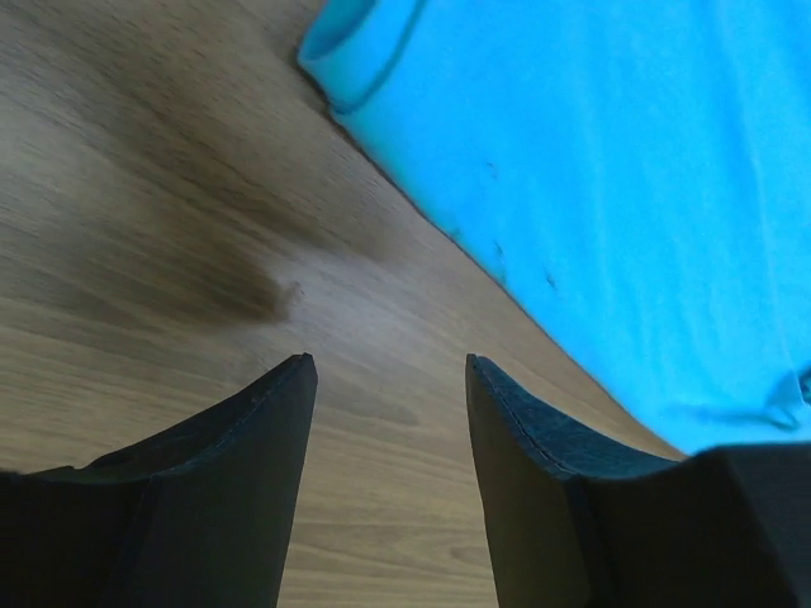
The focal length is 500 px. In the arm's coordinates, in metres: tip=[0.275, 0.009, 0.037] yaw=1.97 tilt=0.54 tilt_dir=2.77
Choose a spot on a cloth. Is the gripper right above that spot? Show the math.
Cloth: pixel (610, 151)
Spot straight below the gripper: (360, 320)
Error right in the image ≈ 0.093 m
Error up in the image ≈ 0.051 m
Image right, in the arm's axes = (cos(yaw), sin(yaw)) = (cos(1.97), sin(1.97)) = (-0.389, 0.921)
Image up, in the arm's axes = (-sin(yaw), cos(yaw)) = (-0.921, -0.389)
Move = error right × image right + error up × image up = 0.093 × (-0.389, 0.921) + 0.051 × (-0.921, -0.389) = (-0.083, 0.066) m
New position = tip + move = (0.275, 0.009) + (-0.083, 0.066) = (0.192, 0.075) m
Distance to move = √((-0.083)² + 0.066²) = 0.106 m
Lined up (within 0.02 m)? 0.106 ≥ 0.02, so no
